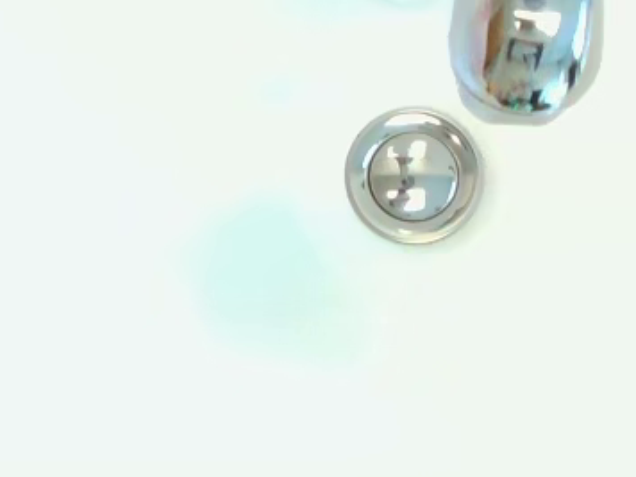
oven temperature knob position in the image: no oven temperature knob visible
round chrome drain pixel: (x=413, y=174)
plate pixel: no plate in this image
